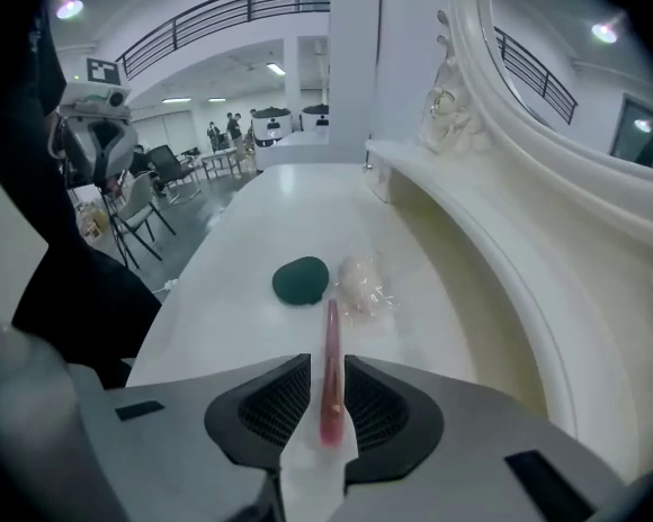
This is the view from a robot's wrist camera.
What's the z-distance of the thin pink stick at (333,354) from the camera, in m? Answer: Roughly 0.122 m from the viewpoint.
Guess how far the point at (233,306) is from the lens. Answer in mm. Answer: Around 153 mm.
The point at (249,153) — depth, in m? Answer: The depth is 3.392 m.
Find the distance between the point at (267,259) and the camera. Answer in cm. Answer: The point at (267,259) sits about 20.1 cm away.
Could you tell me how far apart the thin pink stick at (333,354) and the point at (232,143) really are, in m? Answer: Approximately 4.572 m.
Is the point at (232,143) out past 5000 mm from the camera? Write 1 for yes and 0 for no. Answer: 0
